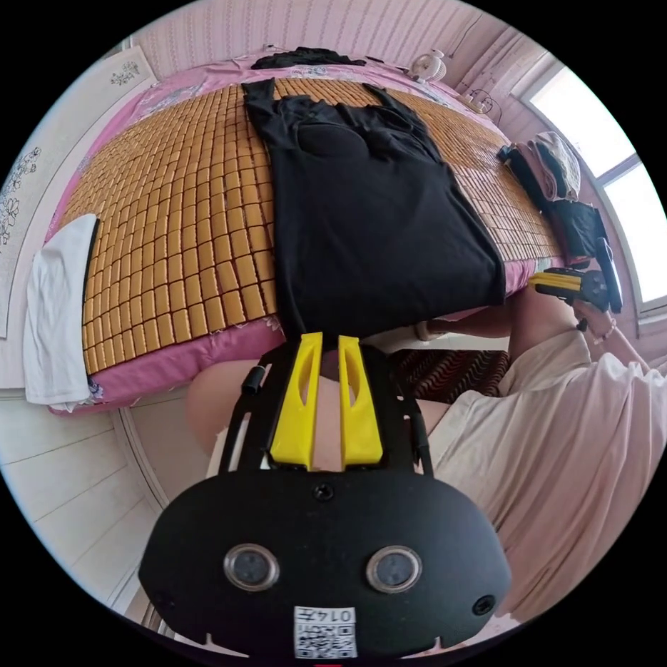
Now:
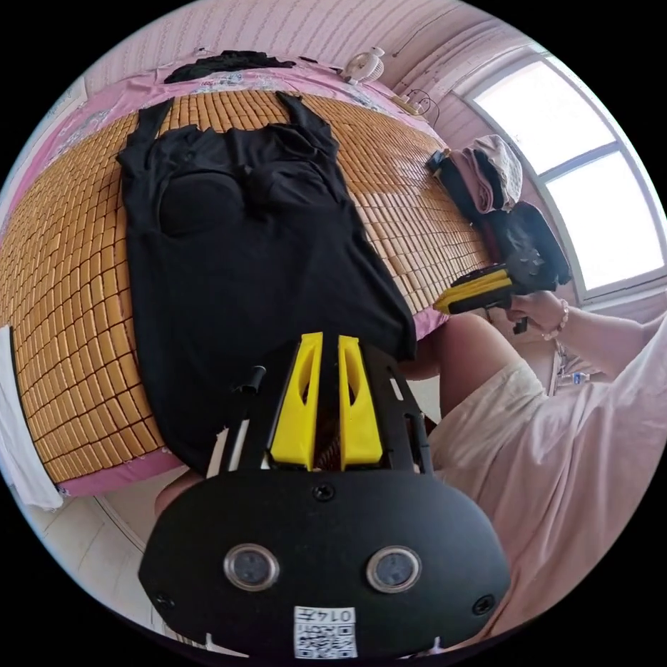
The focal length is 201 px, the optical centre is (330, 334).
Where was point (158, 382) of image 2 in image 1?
[291, 247]
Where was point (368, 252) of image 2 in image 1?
[464, 202]
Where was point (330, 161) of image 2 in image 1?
[425, 135]
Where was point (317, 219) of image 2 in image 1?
[424, 169]
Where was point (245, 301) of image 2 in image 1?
[377, 206]
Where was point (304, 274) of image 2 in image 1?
[420, 201]
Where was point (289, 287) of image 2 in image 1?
[409, 206]
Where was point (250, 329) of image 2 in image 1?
[381, 226]
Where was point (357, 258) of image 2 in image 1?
[456, 204]
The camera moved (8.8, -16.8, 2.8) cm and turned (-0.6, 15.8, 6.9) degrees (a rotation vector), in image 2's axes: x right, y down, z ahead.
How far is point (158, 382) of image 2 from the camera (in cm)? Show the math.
Same point in image 1: (291, 247)
Lens distortion: too large to triangulate
Estimated depth: about 19.7 cm
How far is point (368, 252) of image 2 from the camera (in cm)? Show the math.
Same point in image 1: (464, 202)
Lens distortion: too large to triangulate
Estimated depth: about 35.9 cm
